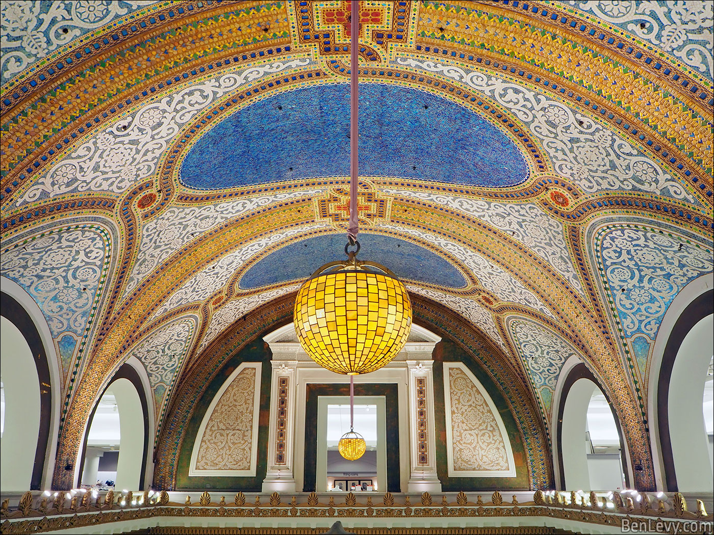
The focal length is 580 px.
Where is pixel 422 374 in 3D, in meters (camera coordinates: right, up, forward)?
(1.17, -1.94, 10.45)

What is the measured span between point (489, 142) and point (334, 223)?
9.78ft

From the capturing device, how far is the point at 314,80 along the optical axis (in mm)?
4945

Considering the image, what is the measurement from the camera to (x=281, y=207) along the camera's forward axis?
285 inches

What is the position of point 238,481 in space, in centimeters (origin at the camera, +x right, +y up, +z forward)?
(-202, -366, 992)

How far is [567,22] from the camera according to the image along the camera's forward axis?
4016mm

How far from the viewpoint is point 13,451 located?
257 inches

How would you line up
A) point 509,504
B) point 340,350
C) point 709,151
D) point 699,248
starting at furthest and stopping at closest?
point 509,504 > point 699,248 > point 709,151 > point 340,350

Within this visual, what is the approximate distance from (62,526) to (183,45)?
18.7 ft

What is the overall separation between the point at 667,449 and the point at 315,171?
5.25 m

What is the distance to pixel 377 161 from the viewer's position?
20.5 feet

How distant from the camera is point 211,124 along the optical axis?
5188 millimetres

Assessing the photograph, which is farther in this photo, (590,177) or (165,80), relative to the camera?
(590,177)

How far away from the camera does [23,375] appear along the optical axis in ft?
21.5

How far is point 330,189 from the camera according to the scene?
276 inches

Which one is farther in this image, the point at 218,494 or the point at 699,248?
the point at 218,494

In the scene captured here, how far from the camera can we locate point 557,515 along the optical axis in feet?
28.5

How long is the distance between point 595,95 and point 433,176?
219cm

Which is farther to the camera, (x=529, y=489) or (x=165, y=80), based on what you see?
(x=529, y=489)

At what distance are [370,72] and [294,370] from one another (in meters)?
6.72

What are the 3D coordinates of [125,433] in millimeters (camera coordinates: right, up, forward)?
(-3788, -2727, 9492)

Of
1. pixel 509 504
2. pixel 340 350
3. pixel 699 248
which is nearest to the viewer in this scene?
pixel 340 350

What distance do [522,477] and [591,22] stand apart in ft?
26.8
